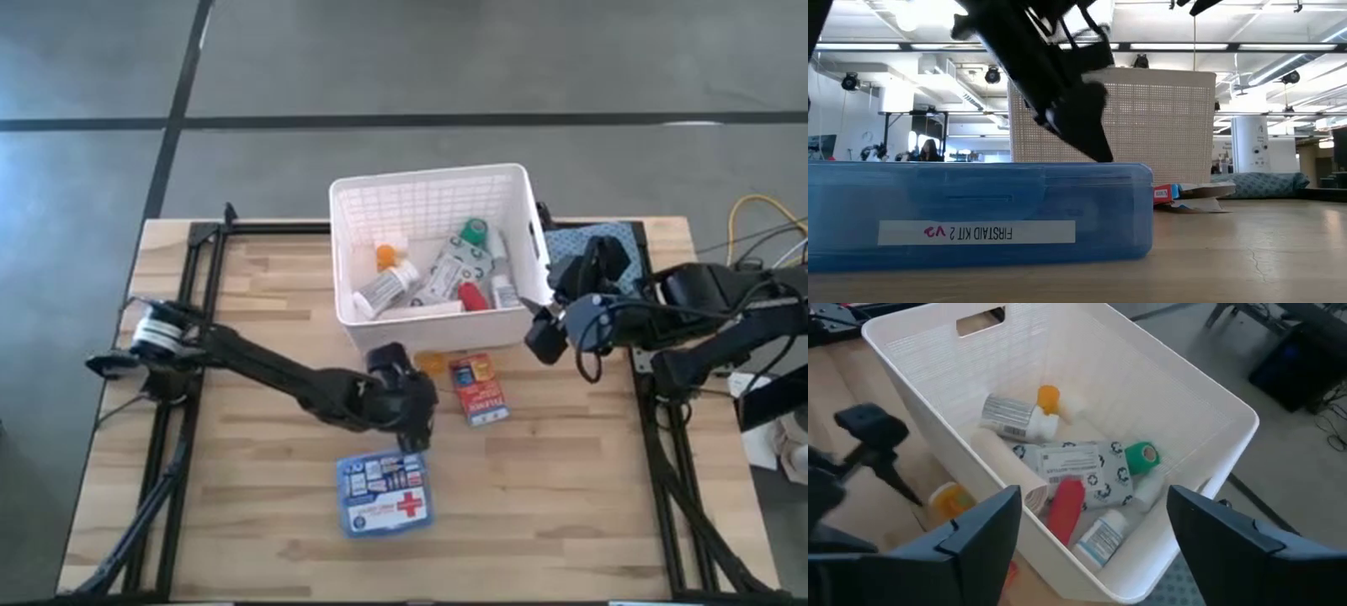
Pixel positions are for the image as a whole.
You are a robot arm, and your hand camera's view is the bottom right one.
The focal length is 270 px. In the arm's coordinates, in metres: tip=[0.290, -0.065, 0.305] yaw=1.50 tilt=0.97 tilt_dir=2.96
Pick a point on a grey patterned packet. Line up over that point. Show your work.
Grey patterned packet: pixel (1076, 467)
Where the gripper would land: (1066, 564)
Offset right in the picture ≈ 0.033 m
Offset up in the picture ≈ 0.181 m
Picture right, in the arm's axes = (cos(yaw), sin(yaw)) = (cos(1.50), sin(1.50)) = (0.071, 0.997)
Picture up, in the arm's axes = (-sin(yaw), cos(yaw)) = (-0.997, 0.071)
Move = offset right · picture right + offset up · picture up = 0.033 · (0.071, 0.997) + 0.181 · (-0.997, 0.071) = (-0.178, 0.046) m
New position = tip + move = (0.290, -0.065) + (-0.178, 0.046) = (0.112, -0.019) m
Length of the move = √((-0.178)² + 0.046²) = 0.184 m
Lined up already (within 0.02 m)? 0.184 ≥ 0.02, so no
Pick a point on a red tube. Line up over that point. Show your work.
Red tube: pixel (1064, 509)
Where the gripper would land: (1066, 564)
Offset right in the picture ≈ 0.016 m
Offset up in the picture ≈ 0.106 m
Picture right, in the arm's axes = (cos(yaw), sin(yaw)) = (cos(1.50), sin(1.50)) = (0.071, 0.997)
Picture up, in the arm's axes = (-sin(yaw), cos(yaw)) = (-0.997, 0.071)
Move = offset right · picture right + offset up · picture up = 0.016 · (0.071, 0.997) + 0.106 · (-0.997, 0.071) = (-0.105, 0.023) m
New position = tip + move = (0.290, -0.065) + (-0.105, 0.023) = (0.185, -0.042) m
Length of the move = √((-0.105)² + 0.023²) = 0.107 m
Lined up already (within 0.02 m)? 0.107 ≥ 0.02, so no
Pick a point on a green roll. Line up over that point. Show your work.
Green roll: pixel (1142, 458)
Where the gripper would land: (1066, 564)
Offset right in the picture ≈ 0.138 m
Offset up in the picture ≈ 0.198 m
Picture right, in the arm's axes = (cos(yaw), sin(yaw)) = (cos(1.50), sin(1.50)) = (0.071, 0.997)
Picture up, in the arm's axes = (-sin(yaw), cos(yaw)) = (-0.997, 0.071)
Move = offset right · picture right + offset up · picture up = 0.138 · (0.071, 0.997) + 0.198 · (-0.997, 0.071) = (-0.188, 0.152) m
New position = tip + move = (0.290, -0.065) + (-0.188, 0.152) = (0.102, 0.087) m
Length of the move = √((-0.188)² + 0.152²) = 0.242 m
Lined up already (within 0.02 m)? 0.242 ≥ 0.02, so no
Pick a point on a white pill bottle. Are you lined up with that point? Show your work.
White pill bottle: pixel (1010, 416)
Where the gripper would land: (1066, 564)
Offset right in the picture ≈ -0.076 m
Offset up in the picture ≈ 0.241 m
Picture right, in the arm's axes = (cos(yaw), sin(yaw)) = (cos(1.50), sin(1.50)) = (0.071, 0.997)
Picture up, in the arm's axes = (-sin(yaw), cos(yaw)) = (-0.997, 0.071)
Move = offset right · picture right + offset up · picture up = -0.076 · (0.071, 0.997) + 0.241 · (-0.997, 0.071) = (-0.246, -0.059) m
New position = tip + move = (0.290, -0.065) + (-0.246, -0.059) = (0.044, -0.124) m
Length of the move = √((-0.246)² + (-0.059)²) = 0.253 m
Lined up (within 0.02 m)? 0.253 ≥ 0.02, so no
